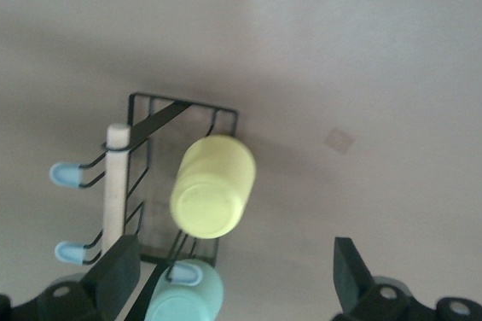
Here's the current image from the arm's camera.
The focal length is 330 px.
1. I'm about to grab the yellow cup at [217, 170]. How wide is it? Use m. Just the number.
0.063
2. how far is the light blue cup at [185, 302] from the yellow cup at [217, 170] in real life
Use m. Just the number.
0.118
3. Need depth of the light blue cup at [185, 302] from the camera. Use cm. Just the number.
28.0
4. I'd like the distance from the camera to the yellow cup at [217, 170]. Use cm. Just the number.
27.3
